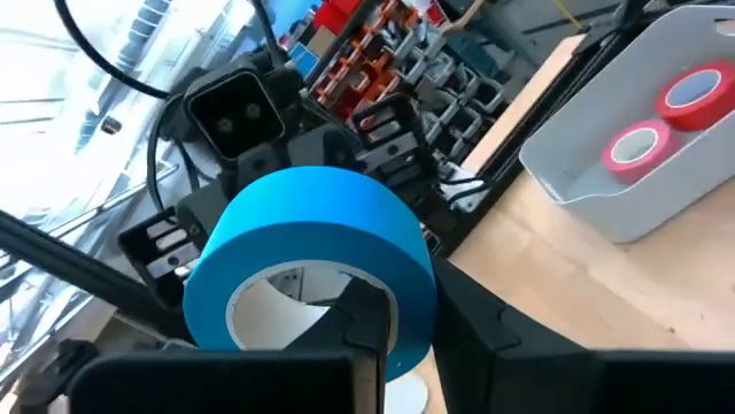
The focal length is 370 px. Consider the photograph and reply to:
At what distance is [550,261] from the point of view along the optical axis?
0.40 meters

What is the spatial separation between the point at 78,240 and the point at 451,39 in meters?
4.18

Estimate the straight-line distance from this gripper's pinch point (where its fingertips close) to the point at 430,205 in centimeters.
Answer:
44.9

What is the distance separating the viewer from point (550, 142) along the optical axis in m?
0.41

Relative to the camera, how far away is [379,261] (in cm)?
7.9

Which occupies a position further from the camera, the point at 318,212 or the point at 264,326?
the point at 264,326

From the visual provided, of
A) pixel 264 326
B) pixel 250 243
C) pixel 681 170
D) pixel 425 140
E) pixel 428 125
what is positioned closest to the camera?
pixel 250 243

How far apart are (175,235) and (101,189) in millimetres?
4459

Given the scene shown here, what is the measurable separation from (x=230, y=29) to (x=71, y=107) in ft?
5.49

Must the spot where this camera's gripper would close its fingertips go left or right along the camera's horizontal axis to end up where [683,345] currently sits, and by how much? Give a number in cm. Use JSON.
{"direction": "right", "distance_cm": 21.0}

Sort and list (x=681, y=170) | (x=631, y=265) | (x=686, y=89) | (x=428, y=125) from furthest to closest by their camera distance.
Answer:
1. (x=428, y=125)
2. (x=686, y=89)
3. (x=631, y=265)
4. (x=681, y=170)

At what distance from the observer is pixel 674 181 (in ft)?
0.96

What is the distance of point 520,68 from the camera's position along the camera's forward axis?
7.595 feet

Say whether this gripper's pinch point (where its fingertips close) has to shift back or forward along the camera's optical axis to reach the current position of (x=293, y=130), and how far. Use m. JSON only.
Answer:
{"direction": "forward", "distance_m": 0.119}

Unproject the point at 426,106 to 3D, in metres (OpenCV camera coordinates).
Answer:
(0.336, -0.600, 2.162)

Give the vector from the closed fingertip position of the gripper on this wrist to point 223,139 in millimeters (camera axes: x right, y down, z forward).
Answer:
(-96, -60, 109)

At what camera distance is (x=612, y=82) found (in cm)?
37.8

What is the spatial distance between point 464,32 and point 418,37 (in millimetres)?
294

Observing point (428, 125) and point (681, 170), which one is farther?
point (428, 125)

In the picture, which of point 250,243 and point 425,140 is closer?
point 250,243

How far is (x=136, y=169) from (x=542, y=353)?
463.5 centimetres

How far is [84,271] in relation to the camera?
0.51m

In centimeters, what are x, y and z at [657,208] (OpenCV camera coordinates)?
(24.0, -0.1, 30.7)

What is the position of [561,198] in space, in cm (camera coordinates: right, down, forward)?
(19.6, -1.1, 37.7)

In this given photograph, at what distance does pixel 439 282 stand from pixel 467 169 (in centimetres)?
62.8

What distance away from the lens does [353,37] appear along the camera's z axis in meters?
2.01

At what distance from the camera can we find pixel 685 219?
0.31 meters
